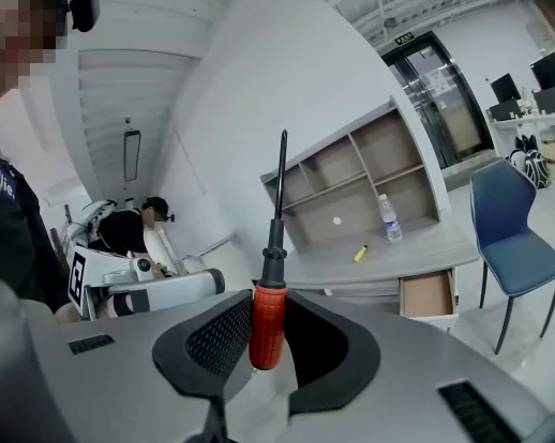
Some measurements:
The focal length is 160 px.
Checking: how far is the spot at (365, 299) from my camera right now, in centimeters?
89.5 centimeters
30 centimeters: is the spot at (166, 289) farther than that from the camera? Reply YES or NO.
NO
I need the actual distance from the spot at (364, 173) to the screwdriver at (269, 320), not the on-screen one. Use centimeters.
78.6 centimeters
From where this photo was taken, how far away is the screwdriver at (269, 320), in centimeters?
9.9 centimeters
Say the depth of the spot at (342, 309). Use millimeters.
78 millimeters
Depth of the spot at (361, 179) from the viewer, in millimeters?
829 millimeters
